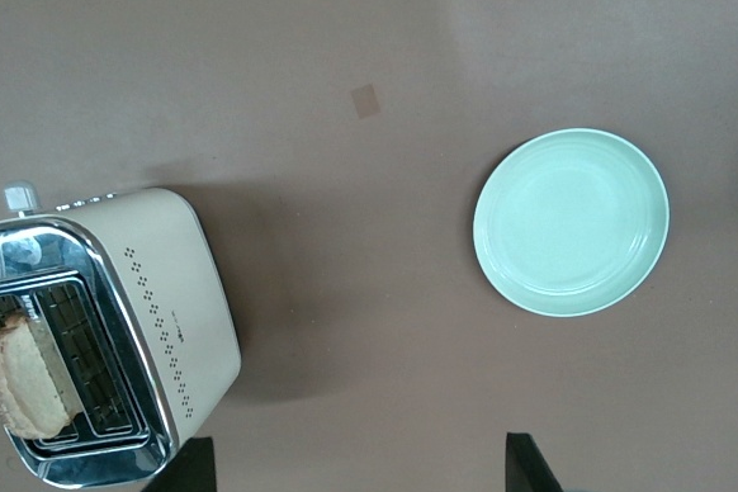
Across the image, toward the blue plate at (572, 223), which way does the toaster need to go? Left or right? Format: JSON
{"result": "right"}
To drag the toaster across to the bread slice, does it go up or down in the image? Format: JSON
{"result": "down"}
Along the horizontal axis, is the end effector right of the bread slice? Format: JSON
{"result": true}
